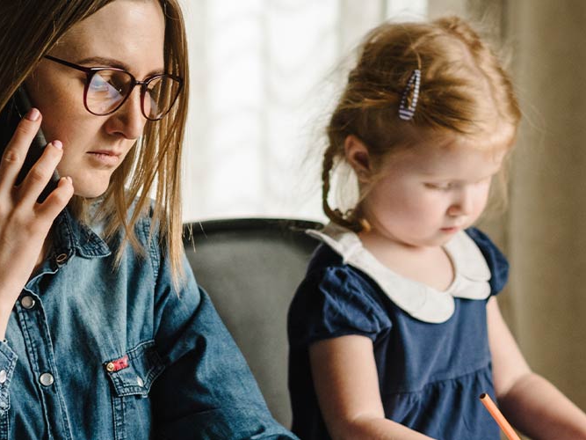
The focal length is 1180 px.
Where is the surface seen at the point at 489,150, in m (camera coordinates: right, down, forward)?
(0.20, -0.07, 1.22)

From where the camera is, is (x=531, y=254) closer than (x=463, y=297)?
No

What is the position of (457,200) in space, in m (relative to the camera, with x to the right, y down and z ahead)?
(0.17, -0.02, 1.22)

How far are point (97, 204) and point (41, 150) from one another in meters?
0.17

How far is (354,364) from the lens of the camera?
47.3 inches

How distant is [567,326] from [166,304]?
1032 mm

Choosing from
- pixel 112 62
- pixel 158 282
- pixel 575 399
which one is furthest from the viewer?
pixel 575 399

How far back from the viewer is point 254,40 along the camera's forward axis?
2.26m

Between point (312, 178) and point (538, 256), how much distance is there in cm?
74

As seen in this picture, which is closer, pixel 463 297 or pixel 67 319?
pixel 67 319

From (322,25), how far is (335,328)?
107cm

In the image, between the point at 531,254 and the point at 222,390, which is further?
the point at 531,254

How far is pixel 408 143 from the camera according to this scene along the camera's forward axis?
1.21 m

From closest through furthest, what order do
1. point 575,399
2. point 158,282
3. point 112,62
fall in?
point 112,62
point 158,282
point 575,399

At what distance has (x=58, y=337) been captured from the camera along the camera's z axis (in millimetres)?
1089

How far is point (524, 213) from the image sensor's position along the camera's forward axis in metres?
2.04

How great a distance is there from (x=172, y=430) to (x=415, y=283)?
0.31m

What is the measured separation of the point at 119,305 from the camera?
1.14 meters

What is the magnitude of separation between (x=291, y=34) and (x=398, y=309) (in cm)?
105

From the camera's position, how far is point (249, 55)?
2276 millimetres

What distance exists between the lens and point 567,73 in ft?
6.30

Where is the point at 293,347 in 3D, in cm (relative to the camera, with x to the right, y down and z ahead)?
(0, 14, 127)

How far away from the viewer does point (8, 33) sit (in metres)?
0.96
